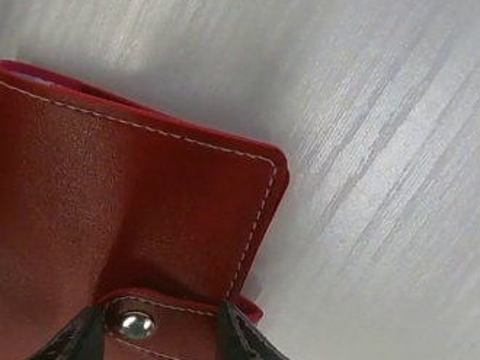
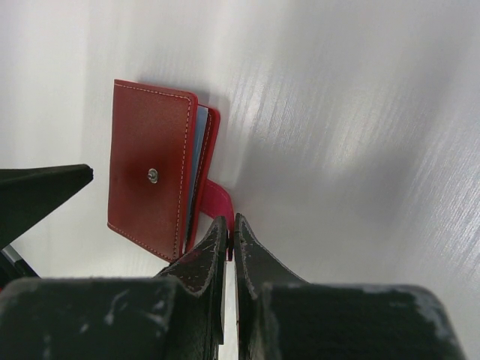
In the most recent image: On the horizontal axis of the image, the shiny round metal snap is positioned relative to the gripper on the left.
